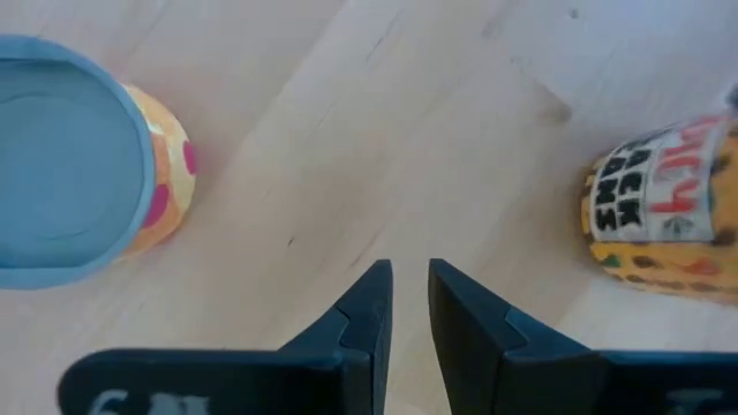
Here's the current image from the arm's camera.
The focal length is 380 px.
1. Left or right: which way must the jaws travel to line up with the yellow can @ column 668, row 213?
right
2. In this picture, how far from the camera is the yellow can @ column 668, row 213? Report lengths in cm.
about 10 cm
